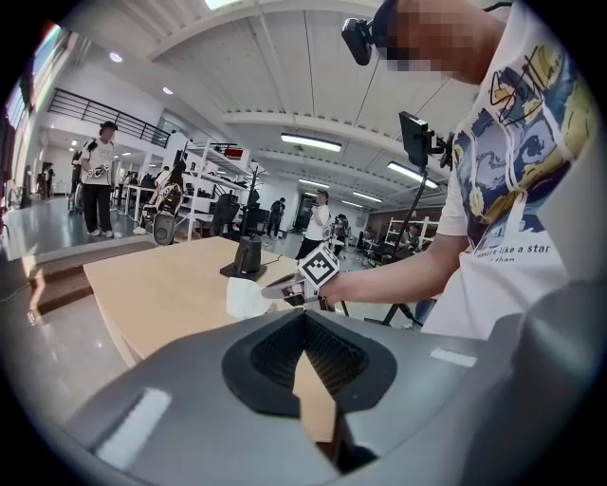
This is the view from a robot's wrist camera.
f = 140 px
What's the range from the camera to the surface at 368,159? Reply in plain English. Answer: About 3.09m.
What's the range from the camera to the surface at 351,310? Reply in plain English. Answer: About 1.91m.
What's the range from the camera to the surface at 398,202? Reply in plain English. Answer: About 4.45m.
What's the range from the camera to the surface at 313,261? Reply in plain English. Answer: About 0.29m.
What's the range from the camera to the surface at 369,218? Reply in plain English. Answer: About 5.16m.
